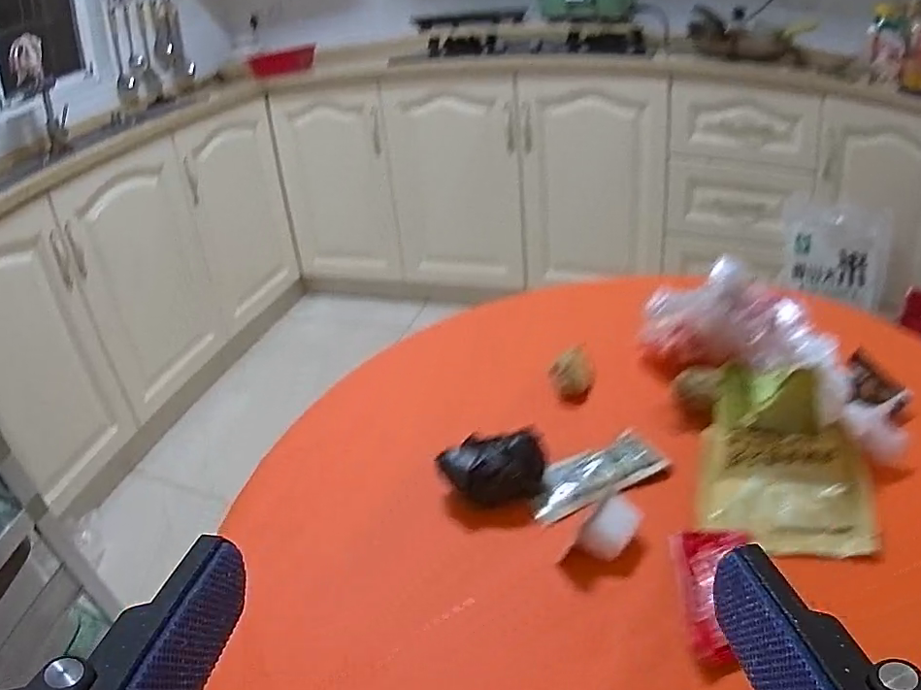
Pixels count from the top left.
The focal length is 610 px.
(1) If you listed the objects in the order a Hebrew reader scans a line, which comes last, the green printed wrapper or the gold pouch?
Solution: The green printed wrapper
(2) Scanning the image column by column from left to right, which do you reach first, the gold pouch or the green printed wrapper?
Solution: The green printed wrapper
